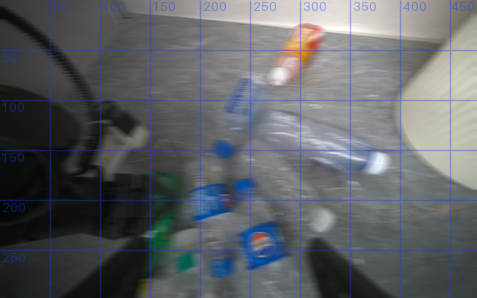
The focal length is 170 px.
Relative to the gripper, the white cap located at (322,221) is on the right.
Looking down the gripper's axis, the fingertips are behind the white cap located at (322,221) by 102 millimetres.
